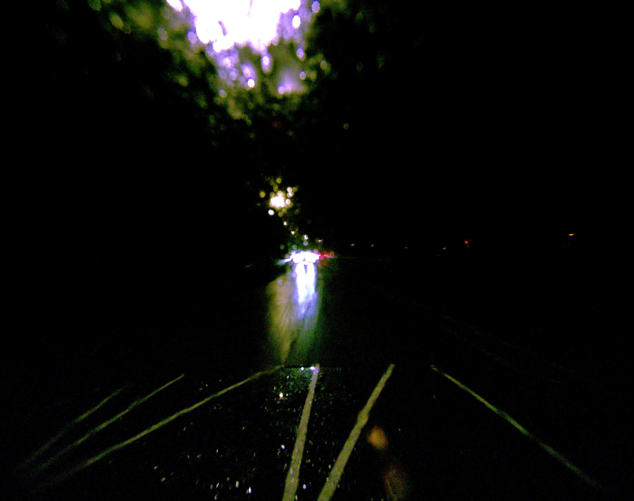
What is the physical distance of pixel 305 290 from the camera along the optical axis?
953 centimetres

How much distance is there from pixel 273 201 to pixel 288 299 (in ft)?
24.1

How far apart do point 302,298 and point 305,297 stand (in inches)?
5.6

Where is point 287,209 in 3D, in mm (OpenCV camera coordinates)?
(-4980, -7070, 36145)

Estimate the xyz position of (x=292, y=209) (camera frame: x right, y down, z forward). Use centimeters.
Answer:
(-433, -719, 3684)

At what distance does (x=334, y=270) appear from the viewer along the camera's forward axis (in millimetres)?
18780

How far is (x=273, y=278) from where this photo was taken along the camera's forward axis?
13.0m

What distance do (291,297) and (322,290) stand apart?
1.84 meters

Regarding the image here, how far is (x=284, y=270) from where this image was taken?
18034 mm

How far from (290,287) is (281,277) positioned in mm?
3762

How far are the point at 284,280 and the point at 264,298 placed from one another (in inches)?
197

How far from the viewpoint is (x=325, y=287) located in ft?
33.5

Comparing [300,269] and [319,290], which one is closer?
[319,290]

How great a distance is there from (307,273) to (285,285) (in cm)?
565

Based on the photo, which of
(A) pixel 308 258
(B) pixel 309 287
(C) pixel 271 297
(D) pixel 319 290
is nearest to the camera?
(C) pixel 271 297

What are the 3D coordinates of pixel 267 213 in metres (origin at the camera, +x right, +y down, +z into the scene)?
(-2.98, -2.31, 13.15)

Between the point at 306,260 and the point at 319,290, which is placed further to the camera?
the point at 306,260

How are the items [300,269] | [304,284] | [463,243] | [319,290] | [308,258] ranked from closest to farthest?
1. [319,290]
2. [304,284]
3. [300,269]
4. [463,243]
5. [308,258]

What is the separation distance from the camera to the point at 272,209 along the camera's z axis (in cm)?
1368

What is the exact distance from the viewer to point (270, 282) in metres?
12.2

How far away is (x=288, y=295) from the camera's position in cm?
859

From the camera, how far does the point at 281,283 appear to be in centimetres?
1217

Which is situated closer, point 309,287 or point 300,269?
point 309,287
